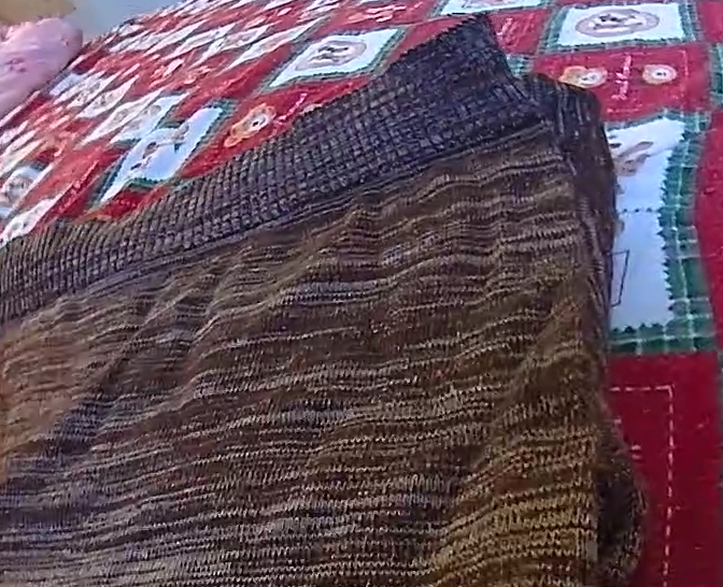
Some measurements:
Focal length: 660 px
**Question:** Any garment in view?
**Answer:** yes

